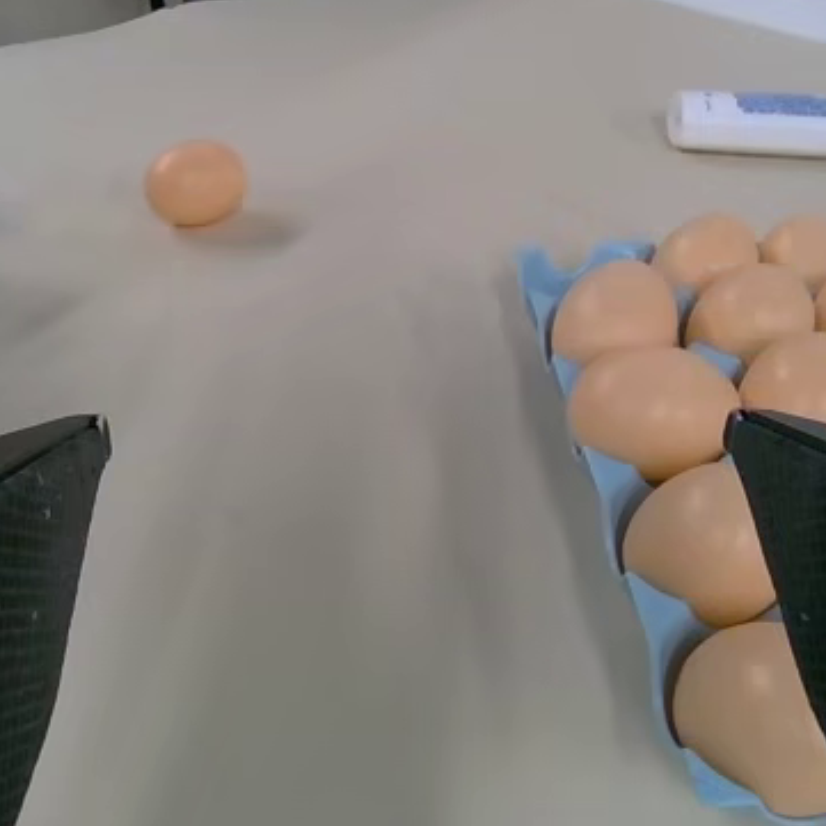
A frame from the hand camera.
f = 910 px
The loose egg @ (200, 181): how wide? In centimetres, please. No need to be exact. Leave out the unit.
5
